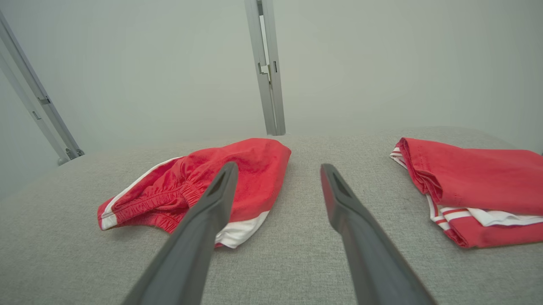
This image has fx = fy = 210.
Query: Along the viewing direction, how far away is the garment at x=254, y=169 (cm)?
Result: It's roughly 28.0 centimeters from the lens.
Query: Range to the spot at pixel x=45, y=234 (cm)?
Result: 29.4 centimeters, roughly.
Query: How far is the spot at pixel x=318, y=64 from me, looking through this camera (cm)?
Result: Approximately 67.4 centimeters.
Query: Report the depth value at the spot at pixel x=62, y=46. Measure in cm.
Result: Roughly 77.0 centimeters.
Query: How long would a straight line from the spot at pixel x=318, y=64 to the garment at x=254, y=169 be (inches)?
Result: My estimate is 20.8 inches.
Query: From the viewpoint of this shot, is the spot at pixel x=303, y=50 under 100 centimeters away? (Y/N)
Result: Y
